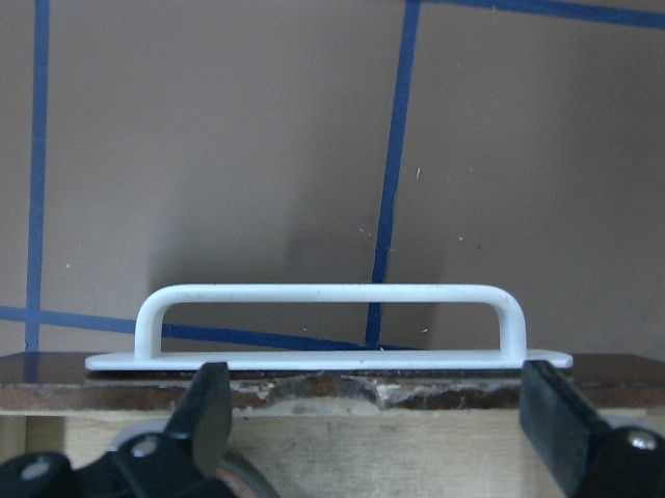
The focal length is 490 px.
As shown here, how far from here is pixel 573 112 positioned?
1.062 feet

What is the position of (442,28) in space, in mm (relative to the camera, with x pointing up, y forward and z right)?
(144, 319, 66)

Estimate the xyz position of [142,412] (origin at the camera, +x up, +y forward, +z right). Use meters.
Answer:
(-0.060, 0.175, -0.072)

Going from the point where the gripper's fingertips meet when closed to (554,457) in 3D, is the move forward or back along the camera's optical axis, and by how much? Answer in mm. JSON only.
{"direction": "back", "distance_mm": 40}

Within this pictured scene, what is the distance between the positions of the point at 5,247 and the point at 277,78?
8.78 inches

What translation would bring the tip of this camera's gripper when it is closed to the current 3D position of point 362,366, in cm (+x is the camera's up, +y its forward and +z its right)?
(-0.9, 3.5, -0.3)

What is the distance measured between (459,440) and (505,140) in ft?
0.641

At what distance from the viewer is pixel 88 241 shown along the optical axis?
33.7 cm

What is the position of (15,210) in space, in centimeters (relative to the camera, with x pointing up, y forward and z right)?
(2.6, 33.5, -22.5)

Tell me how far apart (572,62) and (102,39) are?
0.311 meters

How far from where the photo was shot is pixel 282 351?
13.55 inches

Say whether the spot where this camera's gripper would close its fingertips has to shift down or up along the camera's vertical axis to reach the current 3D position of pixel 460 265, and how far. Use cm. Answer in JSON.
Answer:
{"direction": "up", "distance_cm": 2.7}

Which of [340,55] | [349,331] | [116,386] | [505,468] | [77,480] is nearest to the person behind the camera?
[77,480]

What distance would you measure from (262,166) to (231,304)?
0.099 meters

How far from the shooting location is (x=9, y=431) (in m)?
0.226

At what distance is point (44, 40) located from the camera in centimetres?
32.2

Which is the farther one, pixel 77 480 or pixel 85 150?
pixel 85 150

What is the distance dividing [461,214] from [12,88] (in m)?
0.315

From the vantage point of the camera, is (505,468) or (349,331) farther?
(349,331)

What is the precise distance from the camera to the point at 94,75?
32.4 cm

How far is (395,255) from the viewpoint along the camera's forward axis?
336 millimetres

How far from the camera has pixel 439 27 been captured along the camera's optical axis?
1.045ft

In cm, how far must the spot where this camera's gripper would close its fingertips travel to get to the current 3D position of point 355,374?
3.5

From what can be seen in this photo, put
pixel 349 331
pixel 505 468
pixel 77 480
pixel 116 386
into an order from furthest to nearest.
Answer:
pixel 349 331 → pixel 505 468 → pixel 116 386 → pixel 77 480

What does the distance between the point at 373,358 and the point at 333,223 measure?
143mm

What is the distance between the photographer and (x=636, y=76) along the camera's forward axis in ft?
1.052

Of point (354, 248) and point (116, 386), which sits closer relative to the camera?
point (116, 386)
